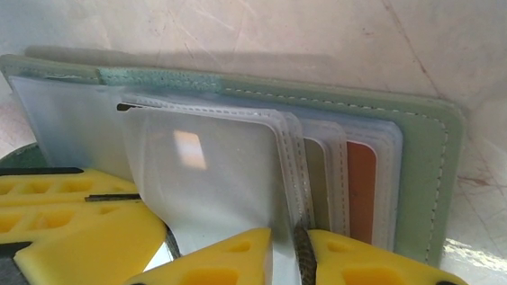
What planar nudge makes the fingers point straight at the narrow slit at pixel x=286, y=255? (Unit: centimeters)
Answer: Needs 0.1 cm to the left and 0.5 cm down to point at the narrow slit at pixel x=286, y=255.
